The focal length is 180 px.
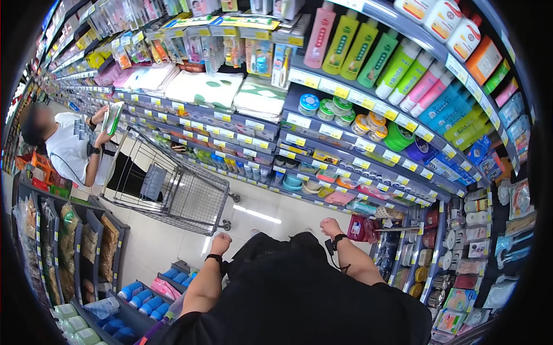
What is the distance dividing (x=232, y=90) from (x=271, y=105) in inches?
7.24

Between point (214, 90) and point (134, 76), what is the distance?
0.63m

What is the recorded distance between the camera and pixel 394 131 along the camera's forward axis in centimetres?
53.9

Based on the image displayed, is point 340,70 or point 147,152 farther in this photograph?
point 147,152

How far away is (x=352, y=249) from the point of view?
0.52 meters

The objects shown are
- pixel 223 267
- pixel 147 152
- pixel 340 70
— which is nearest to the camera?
pixel 340 70

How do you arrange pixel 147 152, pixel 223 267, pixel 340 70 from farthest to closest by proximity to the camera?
pixel 147 152 → pixel 223 267 → pixel 340 70

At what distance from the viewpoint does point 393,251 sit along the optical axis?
1220mm

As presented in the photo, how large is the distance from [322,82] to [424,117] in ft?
1.13

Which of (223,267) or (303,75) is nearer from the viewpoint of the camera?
(303,75)

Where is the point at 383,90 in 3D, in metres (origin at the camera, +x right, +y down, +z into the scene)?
(0.303, -0.206, 0.381)

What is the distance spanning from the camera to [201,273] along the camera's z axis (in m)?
0.45

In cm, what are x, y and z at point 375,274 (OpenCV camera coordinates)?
(28.6, 30.3, 36.0)

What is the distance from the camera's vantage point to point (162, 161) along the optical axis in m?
1.14

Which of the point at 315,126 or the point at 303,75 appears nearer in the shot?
the point at 303,75

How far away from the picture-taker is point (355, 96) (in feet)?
1.37

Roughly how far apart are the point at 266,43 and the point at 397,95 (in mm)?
426

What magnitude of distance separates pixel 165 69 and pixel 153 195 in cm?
78.1

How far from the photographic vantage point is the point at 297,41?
1.260 feet

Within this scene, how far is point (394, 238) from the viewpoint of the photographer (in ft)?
4.34

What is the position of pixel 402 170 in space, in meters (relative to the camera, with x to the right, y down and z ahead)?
(0.653, 0.027, 0.715)

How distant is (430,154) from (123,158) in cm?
178.4

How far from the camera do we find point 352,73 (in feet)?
1.28
